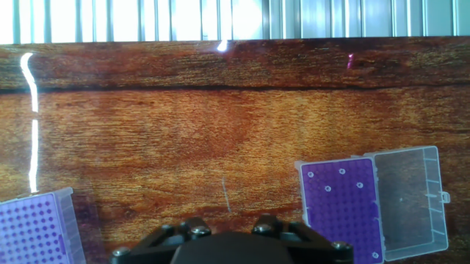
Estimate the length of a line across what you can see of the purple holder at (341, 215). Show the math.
True size: about 8.4 cm
Opposite edges: (304, 217), (378, 209)
Size in pixels = sqrt((378 - 304)^2 + (217 - 209)^2) = 74 px
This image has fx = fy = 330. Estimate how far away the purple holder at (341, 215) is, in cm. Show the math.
Depth = focal length * true size / size in pixels = 330 * 8.4 / 74 = 37.5 cm
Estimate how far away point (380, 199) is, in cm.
41.8
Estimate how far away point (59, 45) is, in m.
0.424
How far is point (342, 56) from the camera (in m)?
0.424
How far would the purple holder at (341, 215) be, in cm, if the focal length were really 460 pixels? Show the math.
Depth = focal length * true size / size in pixels = 460 * 8.4 / 74 = 52.2 cm
